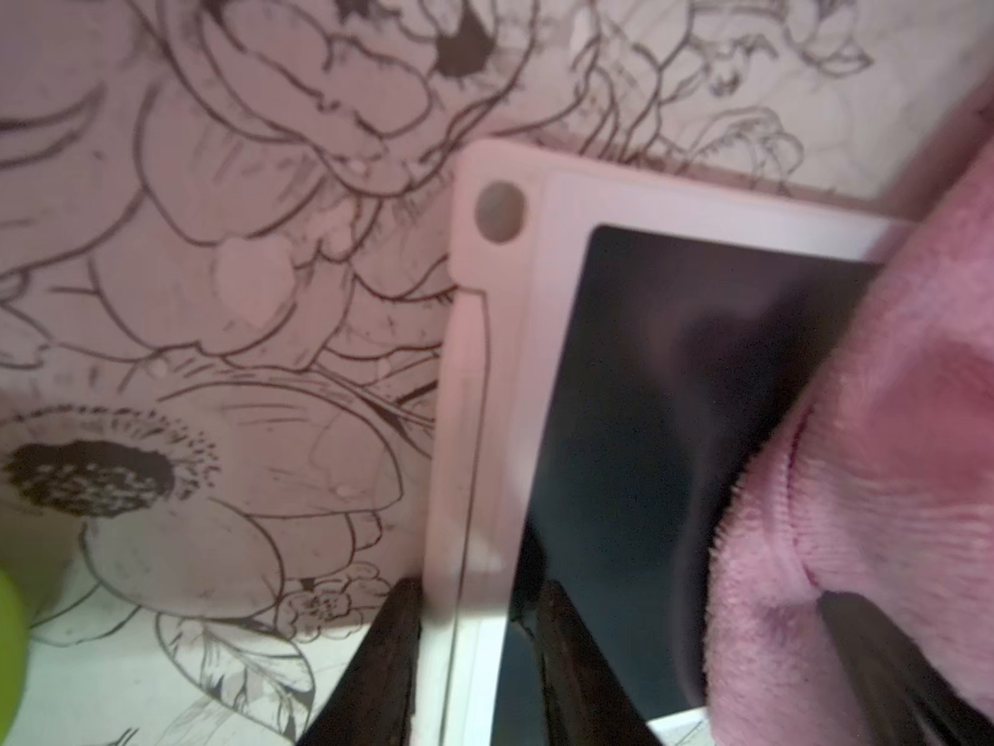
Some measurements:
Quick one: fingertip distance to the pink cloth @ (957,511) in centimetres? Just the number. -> 8.7
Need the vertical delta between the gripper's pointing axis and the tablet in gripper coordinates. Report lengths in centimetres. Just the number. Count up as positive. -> 6.4
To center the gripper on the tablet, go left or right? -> right
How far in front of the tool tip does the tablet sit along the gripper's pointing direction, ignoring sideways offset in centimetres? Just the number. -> 1.0
